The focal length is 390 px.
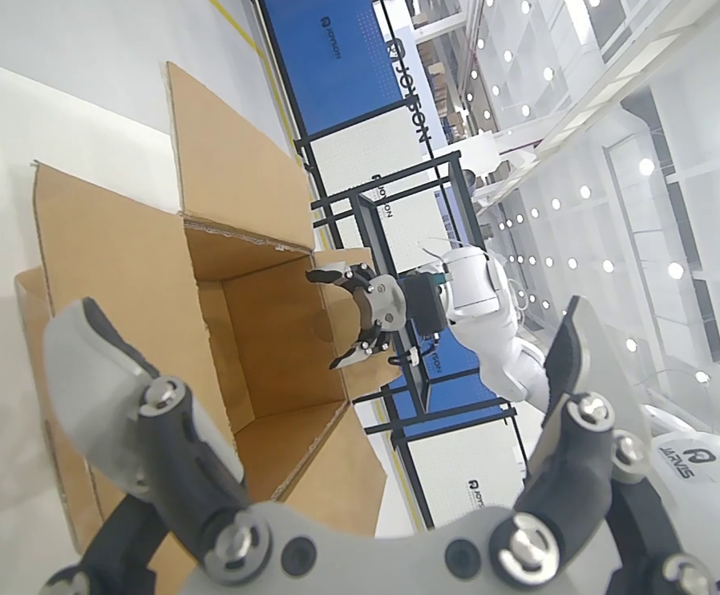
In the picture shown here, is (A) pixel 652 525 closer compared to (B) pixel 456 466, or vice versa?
(A) pixel 652 525

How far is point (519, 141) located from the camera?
5.14 meters

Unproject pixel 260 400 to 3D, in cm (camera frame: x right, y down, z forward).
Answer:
(-14.9, 15.5, 59.3)

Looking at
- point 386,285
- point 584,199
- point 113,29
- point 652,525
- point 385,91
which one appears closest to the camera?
point 652,525

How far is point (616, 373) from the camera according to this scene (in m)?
0.09

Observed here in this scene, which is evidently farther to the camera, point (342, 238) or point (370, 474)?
point (342, 238)

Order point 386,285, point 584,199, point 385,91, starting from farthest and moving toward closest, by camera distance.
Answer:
point 584,199 > point 385,91 > point 386,285

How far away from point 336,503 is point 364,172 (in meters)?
3.19

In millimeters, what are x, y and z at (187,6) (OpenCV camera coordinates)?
(-967, -1620, 2070)

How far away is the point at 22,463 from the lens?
27.8 cm

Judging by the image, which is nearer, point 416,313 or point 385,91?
point 416,313

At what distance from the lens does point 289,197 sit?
0.48 metres

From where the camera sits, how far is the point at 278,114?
3109 millimetres

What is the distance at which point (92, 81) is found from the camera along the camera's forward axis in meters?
1.26

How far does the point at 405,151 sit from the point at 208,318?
3.03 metres

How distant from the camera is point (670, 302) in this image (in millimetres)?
4418

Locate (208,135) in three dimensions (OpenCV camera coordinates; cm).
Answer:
(-12.6, -13.4, 31.8)

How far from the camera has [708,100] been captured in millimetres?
3449

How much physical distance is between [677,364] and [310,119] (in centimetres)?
518.2

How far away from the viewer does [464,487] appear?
11.064 feet

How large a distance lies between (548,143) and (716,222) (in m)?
2.26

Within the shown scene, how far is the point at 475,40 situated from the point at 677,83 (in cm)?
283.5

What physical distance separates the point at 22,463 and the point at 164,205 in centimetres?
33.4
